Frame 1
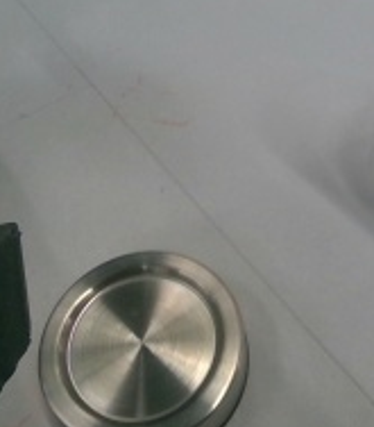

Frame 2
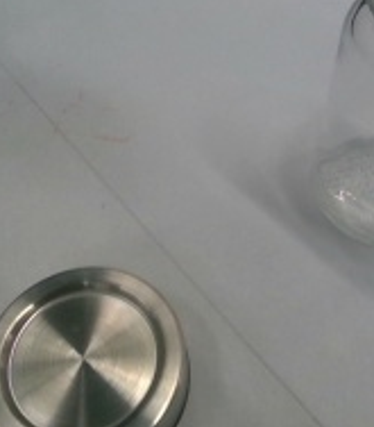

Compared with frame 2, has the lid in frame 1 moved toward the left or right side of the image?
right
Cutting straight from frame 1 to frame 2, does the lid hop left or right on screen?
left
